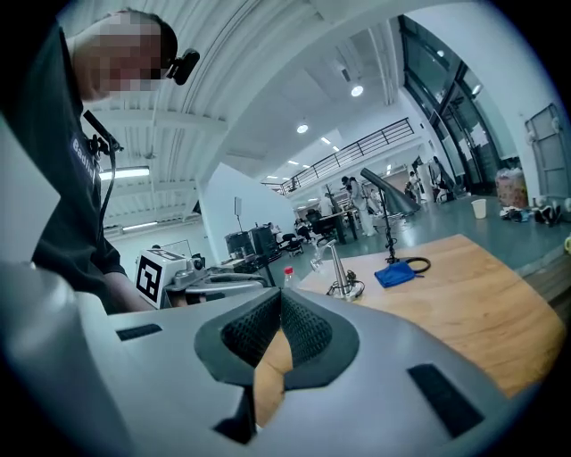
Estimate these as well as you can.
- Tell me the distance from the viewpoint to the surface at x=357, y=291.
- 1.6 ft
- What margin of depth does the surface at x=289, y=250 have over the surface at x=362, y=247?
- 4.5 ft
- Can you tell me whether the surface at x=186, y=115 or the surface at x=235, y=240 is closer to the camera?
- The surface at x=186, y=115
- distance camera the surface at x=190, y=121
- 4.2 ft
- Depth to the surface at x=393, y=273, please.
- 1.6 ft
